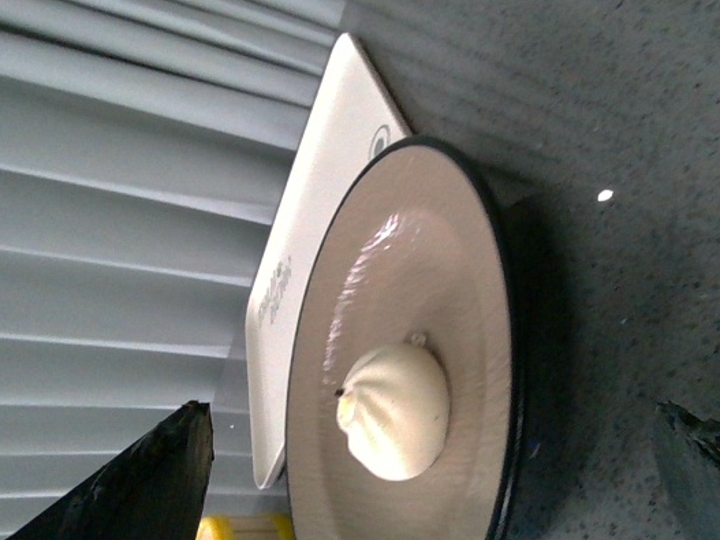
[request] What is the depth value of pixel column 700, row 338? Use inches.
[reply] 6.0 inches
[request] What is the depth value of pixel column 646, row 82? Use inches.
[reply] 7.5 inches
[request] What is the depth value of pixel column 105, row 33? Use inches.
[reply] 21.5 inches
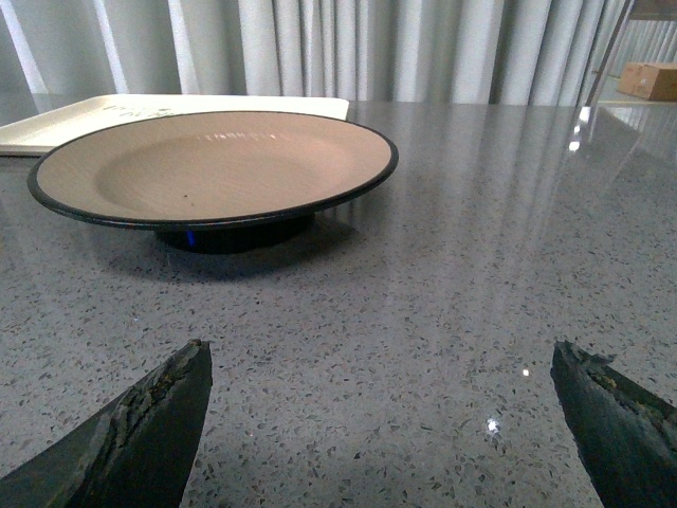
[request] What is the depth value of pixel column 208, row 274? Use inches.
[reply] 9.4 inches
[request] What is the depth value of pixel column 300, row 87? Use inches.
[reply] 27.2 inches
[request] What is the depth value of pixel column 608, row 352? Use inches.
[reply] 7.3 inches
